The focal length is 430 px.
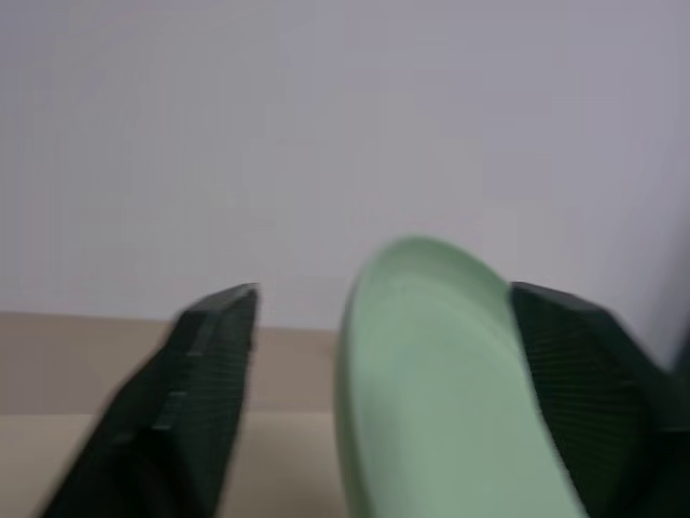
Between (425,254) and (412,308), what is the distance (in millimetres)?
32

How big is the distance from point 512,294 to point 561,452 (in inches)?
1.39

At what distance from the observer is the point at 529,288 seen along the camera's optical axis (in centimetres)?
9.5

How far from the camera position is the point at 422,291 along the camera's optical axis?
0.220 meters

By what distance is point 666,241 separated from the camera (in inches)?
34.09

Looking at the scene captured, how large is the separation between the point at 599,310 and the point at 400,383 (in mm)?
110

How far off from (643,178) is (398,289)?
822mm

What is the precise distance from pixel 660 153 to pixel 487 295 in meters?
0.787

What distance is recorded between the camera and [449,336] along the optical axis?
0.709 feet

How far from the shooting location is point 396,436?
0.502 ft

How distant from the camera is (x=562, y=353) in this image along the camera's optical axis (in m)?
0.080

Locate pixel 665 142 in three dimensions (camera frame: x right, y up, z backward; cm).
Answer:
(60.5, 22.1, -79.0)

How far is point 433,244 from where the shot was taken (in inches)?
8.90

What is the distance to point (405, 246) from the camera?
0.211 metres

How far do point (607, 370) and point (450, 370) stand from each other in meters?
0.136

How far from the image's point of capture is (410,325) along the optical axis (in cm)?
20.1

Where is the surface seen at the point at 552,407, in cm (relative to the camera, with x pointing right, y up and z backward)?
(4.2, -3.0, -8.5)

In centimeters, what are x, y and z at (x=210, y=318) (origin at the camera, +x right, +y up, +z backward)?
(-2.3, -1.0, -7.4)
